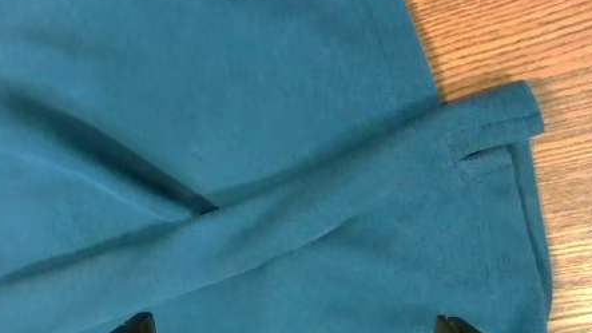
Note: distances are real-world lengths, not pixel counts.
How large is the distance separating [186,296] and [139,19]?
16.1 cm

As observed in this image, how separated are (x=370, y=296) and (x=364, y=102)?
104 millimetres

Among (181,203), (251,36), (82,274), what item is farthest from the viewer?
(82,274)

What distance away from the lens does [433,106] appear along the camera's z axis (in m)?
0.215

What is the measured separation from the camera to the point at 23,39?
26.2 centimetres

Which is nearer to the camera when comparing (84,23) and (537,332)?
(537,332)

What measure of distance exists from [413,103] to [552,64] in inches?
2.58

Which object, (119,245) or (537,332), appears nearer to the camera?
(537,332)

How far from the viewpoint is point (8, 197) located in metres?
0.278

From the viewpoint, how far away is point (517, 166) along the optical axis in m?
0.209

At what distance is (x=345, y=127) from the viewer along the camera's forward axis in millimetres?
226

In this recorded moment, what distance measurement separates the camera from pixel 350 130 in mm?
225

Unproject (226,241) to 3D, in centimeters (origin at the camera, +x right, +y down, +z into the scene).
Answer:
(-4.0, 4.3, 24.8)

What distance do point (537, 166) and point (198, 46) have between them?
0.185 m

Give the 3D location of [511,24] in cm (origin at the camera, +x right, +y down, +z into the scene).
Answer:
(10.1, -6.7, 20.3)

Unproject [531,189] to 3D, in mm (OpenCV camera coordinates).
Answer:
(115, 11, 209)

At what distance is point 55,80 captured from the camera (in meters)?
0.260

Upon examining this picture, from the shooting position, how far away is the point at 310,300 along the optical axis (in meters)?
0.241

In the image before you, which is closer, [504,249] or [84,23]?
[504,249]

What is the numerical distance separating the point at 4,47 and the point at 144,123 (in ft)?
0.338

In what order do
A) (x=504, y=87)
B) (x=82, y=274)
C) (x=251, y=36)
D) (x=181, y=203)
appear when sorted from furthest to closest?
(x=82, y=274), (x=181, y=203), (x=251, y=36), (x=504, y=87)

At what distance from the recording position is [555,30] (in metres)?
0.199

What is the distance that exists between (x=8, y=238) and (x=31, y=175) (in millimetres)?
47
